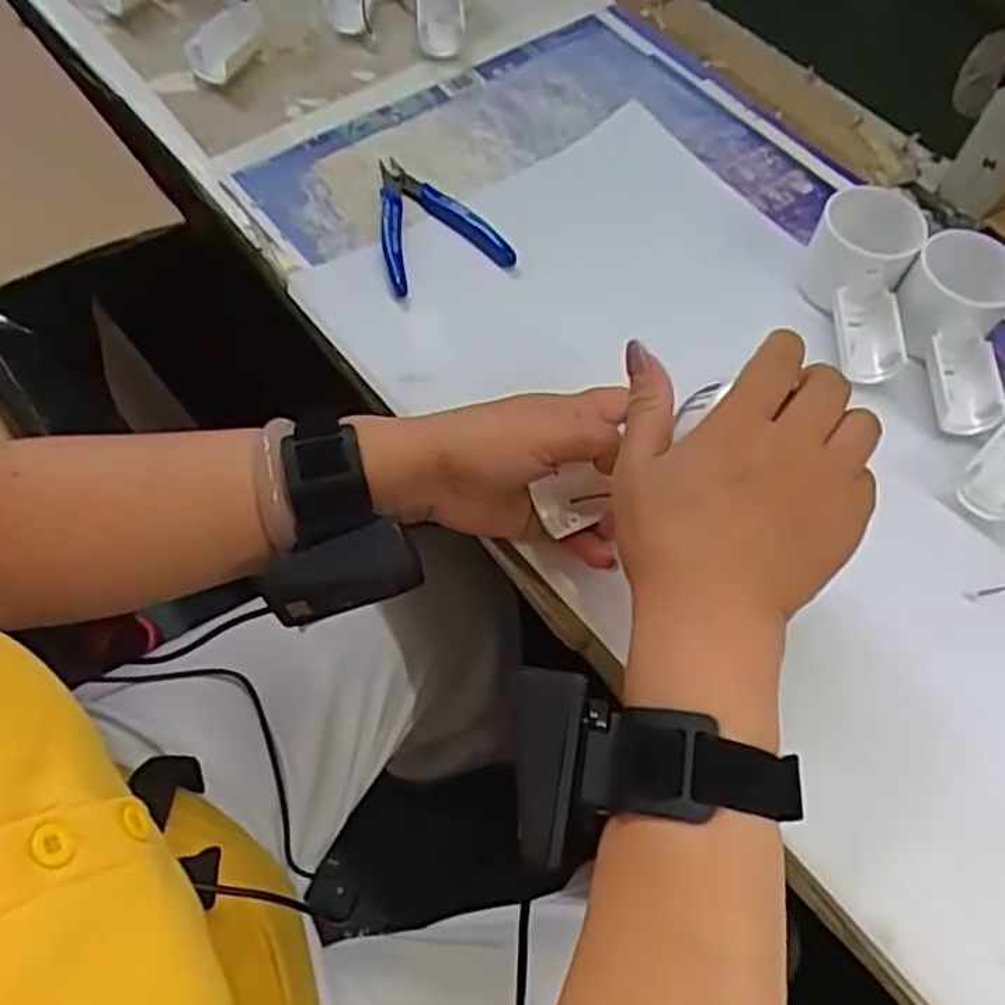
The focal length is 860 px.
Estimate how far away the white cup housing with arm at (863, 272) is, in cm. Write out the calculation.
Edges: (883, 187), (849, 380)
Real span ≈ 11.6 cm
Span in the image = √((883 - 849)² + (380 - 187)²) = 196 px
Depth = focal length × real span / span in the image = 860 × 11.6 / 196 = 50.9 cm
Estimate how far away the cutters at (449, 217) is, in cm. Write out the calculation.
Edges: (398, 164), (398, 299)
Real span ≈ 8.6 cm
Span in the image = 299 - 164 = 135 px
Depth = focal length × real span / span in the image = 860 × 8.6 / 135 = 54.8 cm
